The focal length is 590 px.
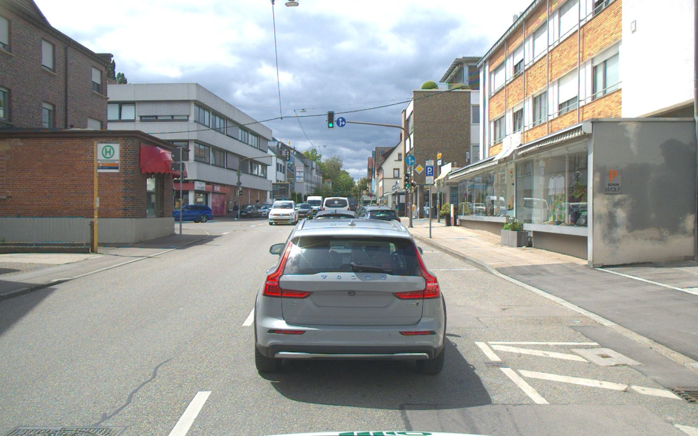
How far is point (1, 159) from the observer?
2291 centimetres

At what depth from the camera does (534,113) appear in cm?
2737

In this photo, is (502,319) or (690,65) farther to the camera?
(690,65)

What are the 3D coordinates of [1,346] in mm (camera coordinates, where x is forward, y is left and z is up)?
(7130, 4295, -1529)

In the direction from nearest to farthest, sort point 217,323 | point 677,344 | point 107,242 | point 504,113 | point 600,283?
point 677,344 < point 217,323 < point 600,283 < point 107,242 < point 504,113

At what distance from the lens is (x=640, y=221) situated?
46.5 ft

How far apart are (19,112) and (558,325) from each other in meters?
26.5

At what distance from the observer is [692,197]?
14167mm

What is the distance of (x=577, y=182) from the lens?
1646 centimetres

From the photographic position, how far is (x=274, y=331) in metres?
5.00

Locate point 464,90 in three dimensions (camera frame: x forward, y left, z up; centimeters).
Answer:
(5201, -971, 1045)

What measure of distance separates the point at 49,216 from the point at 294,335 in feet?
70.2

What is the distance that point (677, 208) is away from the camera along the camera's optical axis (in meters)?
14.2

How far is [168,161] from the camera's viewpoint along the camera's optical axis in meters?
24.2

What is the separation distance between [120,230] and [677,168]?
62.8 ft

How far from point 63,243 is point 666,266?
20706mm

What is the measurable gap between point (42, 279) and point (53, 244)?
7.15 m

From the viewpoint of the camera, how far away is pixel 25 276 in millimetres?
13651

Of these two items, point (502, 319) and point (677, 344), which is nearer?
point (677, 344)

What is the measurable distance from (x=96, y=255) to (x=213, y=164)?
4900 cm

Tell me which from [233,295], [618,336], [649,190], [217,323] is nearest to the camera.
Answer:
[618,336]

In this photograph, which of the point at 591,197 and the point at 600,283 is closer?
the point at 600,283

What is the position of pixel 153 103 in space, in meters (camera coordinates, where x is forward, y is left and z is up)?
(56.55, 19.37, 10.23)
